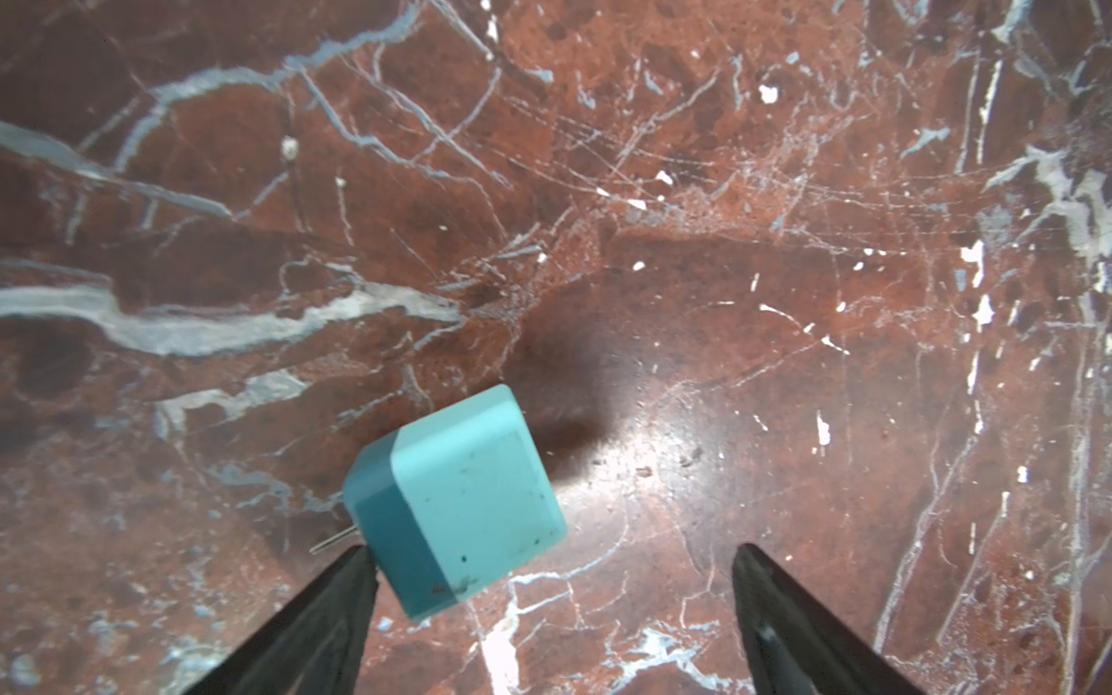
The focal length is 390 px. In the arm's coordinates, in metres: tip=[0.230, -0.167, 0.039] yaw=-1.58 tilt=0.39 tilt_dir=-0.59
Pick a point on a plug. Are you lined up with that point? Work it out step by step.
Plug: pixel (458, 500)
Where the gripper would land: (545, 552)
Offset right in the picture ≈ -0.021 m
Offset up in the picture ≈ 0.016 m
Picture right, in the arm's axes = (cos(yaw), sin(yaw)) = (cos(-1.58), sin(-1.58)) = (-0.009, -1.000)
Picture up, in the arm's axes = (-sin(yaw), cos(yaw)) = (1.000, -0.009)
Move = offset right × picture right + offset up × picture up = -0.021 × (-0.009, -1.000) + 0.016 × (1.000, -0.009) = (0.016, 0.021) m
New position = tip + move = (0.230, -0.167) + (0.016, 0.021) = (0.246, -0.146) m
Distance to move = √(0.016² + 0.021²) = 0.026 m
Lined up (within 0.02 m)? 0.026 ≥ 0.02, so no
